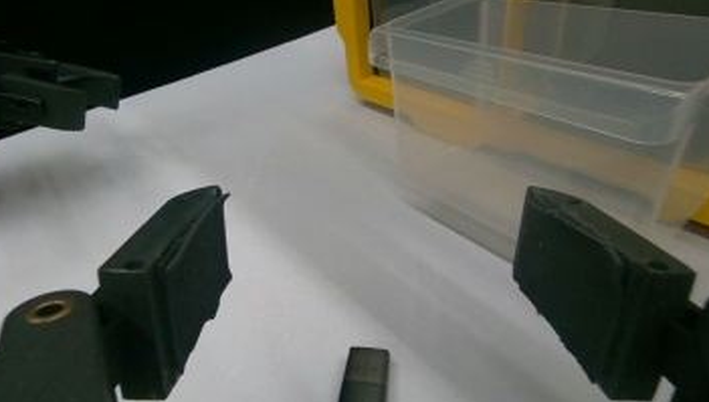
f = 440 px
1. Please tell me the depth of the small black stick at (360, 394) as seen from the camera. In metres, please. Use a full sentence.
The small black stick at (360, 394) is at a depth of 0.153 metres.
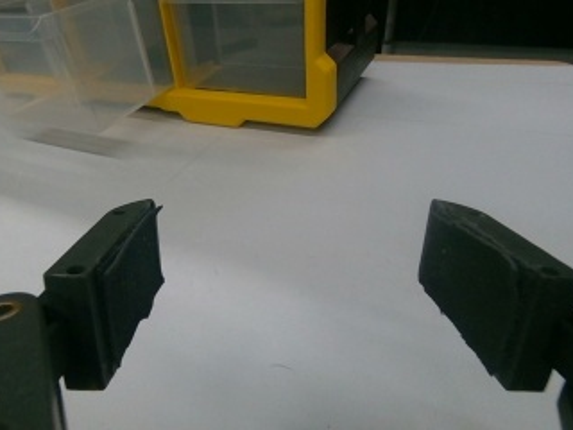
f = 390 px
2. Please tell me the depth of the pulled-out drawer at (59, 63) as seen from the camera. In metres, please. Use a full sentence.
The pulled-out drawer at (59, 63) is at a depth of 0.236 metres.
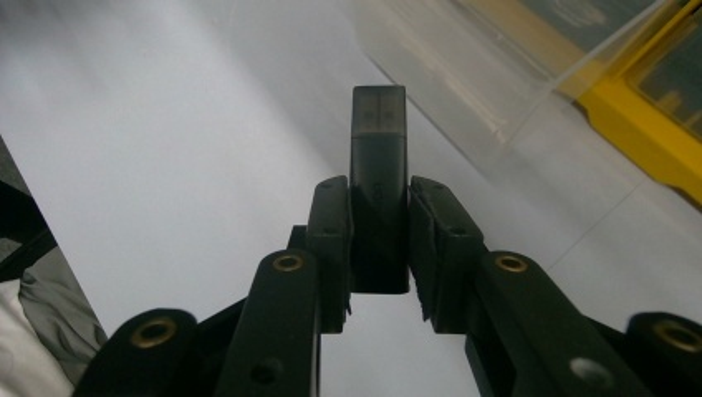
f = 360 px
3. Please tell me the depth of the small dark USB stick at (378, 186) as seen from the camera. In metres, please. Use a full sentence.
The small dark USB stick at (378, 186) is at a depth of 0.090 metres.
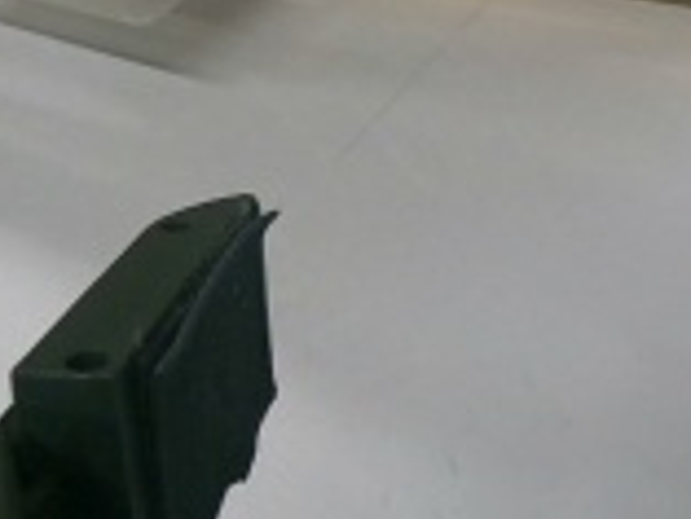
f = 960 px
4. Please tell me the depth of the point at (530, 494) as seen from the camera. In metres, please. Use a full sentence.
The point at (530, 494) is at a depth of 0.166 metres.
